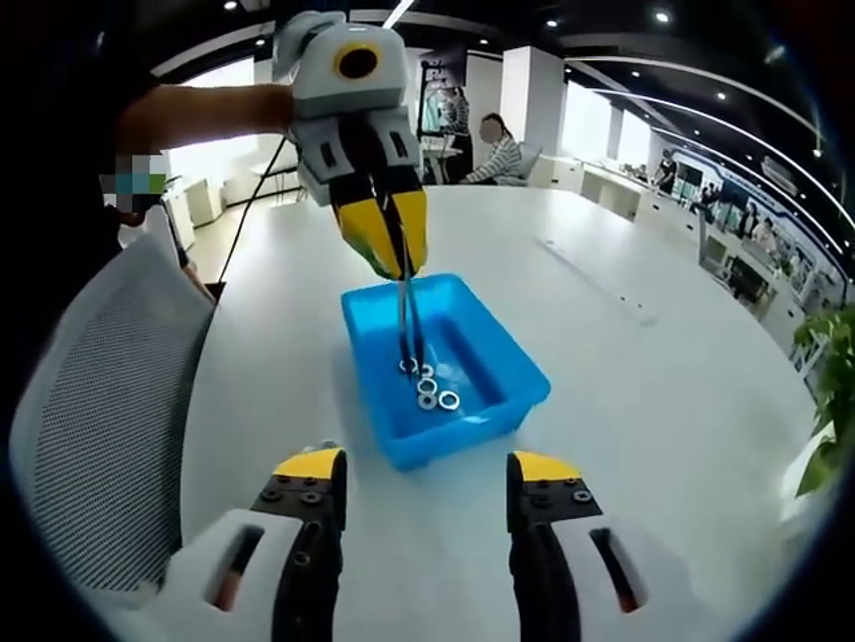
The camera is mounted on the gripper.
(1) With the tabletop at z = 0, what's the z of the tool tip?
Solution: About 7.2 cm
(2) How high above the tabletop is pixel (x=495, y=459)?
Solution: About 0.0 cm
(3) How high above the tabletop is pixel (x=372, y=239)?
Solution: About 14.4 cm
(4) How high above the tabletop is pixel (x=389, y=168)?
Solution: About 17.4 cm
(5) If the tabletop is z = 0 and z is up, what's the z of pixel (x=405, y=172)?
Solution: About 17.2 cm
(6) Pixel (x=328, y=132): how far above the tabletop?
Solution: About 20.1 cm
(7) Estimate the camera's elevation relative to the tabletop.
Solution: About 20.0 cm
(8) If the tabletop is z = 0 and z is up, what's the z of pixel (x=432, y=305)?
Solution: About 2.1 cm
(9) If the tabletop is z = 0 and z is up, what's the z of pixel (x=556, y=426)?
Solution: About 0.0 cm
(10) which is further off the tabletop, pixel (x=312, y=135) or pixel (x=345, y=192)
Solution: Pixel (x=312, y=135)
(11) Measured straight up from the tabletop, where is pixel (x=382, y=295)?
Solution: About 4.4 cm
